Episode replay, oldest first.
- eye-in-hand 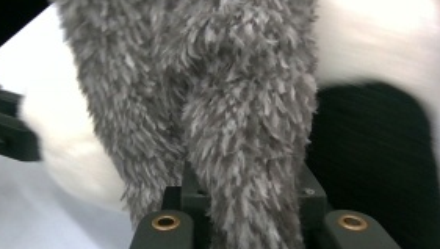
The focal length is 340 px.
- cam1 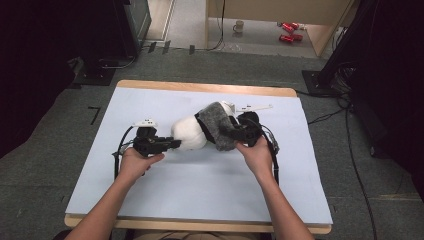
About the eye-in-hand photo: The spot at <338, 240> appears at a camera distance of 2.6 inches.
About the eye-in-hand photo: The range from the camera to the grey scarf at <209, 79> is 3.3 inches.
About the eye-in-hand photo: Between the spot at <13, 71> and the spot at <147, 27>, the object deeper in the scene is the spot at <13, 71>.
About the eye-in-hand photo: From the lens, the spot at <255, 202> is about 2.9 inches away.
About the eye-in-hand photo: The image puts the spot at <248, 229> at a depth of 2.8 inches.
